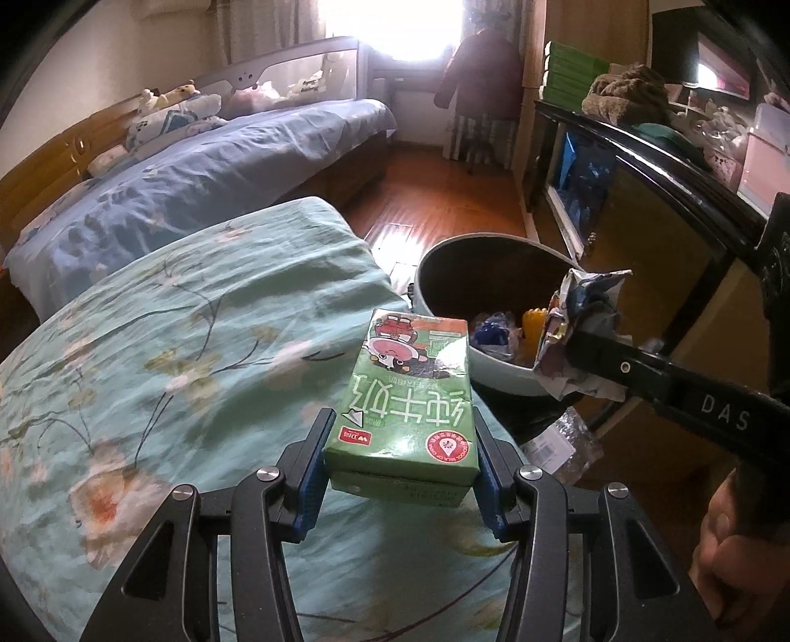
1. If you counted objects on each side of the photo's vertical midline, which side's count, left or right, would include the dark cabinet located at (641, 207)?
Right.
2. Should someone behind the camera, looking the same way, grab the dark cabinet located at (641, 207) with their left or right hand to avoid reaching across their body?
Right.
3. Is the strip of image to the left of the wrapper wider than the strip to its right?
Yes.
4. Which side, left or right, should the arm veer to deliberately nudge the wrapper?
Right.
